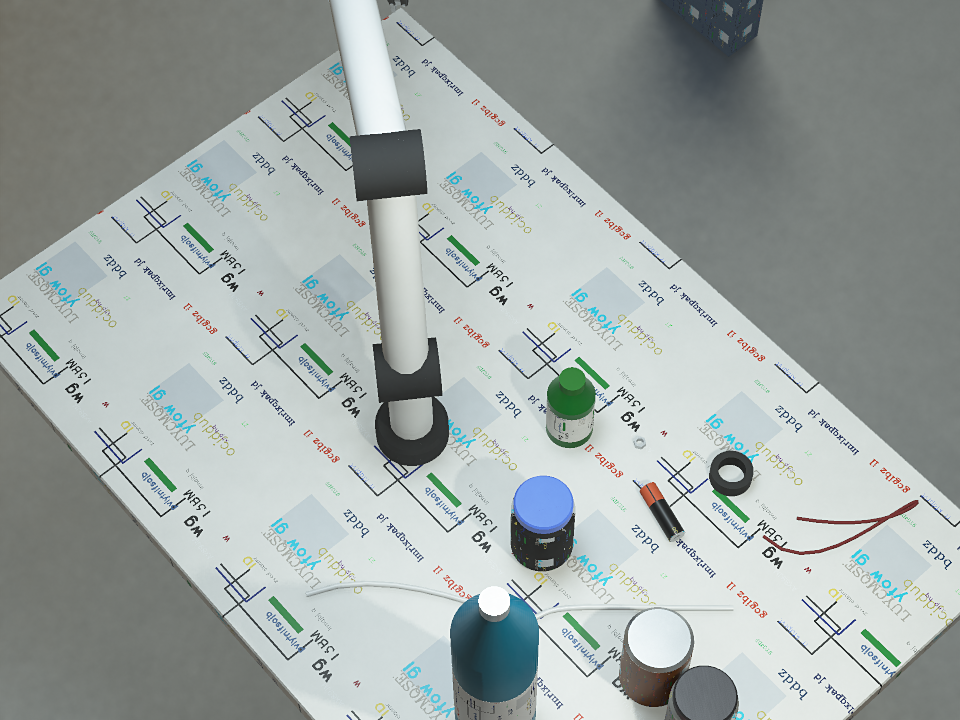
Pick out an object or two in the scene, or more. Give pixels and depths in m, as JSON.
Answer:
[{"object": "bottle", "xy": [570, 408], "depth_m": 2.265}]

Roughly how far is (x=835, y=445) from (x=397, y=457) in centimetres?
51.1

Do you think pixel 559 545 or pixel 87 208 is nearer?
pixel 559 545

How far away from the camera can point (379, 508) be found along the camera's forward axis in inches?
90.63

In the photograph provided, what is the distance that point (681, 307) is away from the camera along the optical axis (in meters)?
2.433

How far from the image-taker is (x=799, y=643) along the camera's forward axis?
7.265 feet

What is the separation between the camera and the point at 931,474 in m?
3.243

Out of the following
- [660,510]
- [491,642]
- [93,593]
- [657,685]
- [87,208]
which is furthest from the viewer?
[87,208]

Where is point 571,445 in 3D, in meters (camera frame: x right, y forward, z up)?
(0.107, 2.333, -0.100)

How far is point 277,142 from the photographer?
256.3 cm

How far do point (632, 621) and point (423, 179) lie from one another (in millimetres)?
523

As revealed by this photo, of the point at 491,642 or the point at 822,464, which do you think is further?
the point at 822,464

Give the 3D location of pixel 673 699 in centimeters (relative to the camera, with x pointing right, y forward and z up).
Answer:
(20.0, 207.4, -35.1)

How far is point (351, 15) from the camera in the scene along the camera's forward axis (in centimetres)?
210.4

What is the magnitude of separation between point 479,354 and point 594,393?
0.185m

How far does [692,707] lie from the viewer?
2065 millimetres

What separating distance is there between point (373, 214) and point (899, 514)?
28.46 inches

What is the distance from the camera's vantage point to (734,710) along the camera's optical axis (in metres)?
2.065
